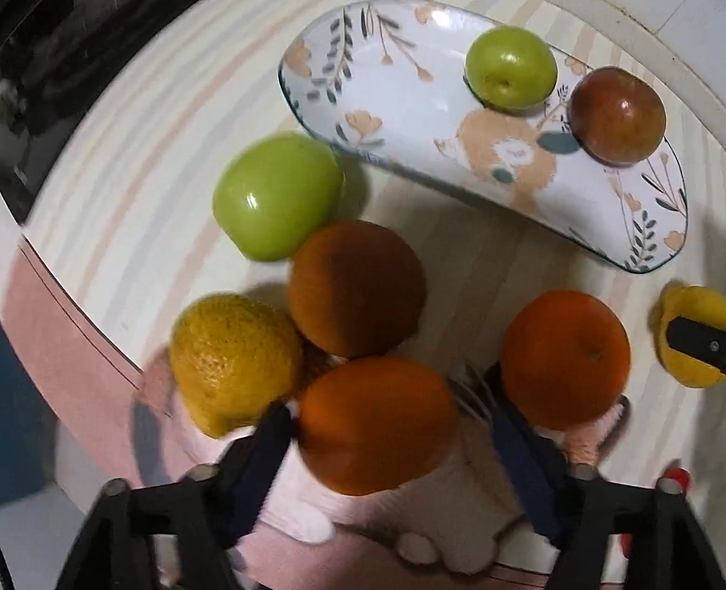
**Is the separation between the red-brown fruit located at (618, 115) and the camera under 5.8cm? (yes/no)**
no

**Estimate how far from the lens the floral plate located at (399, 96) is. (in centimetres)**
about 17.1cm

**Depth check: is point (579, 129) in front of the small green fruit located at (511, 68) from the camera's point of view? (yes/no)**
no

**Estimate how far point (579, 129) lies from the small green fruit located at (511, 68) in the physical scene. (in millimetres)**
about 61mm

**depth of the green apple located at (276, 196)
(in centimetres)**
about 11.9cm

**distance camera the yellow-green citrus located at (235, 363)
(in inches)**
about 4.2in

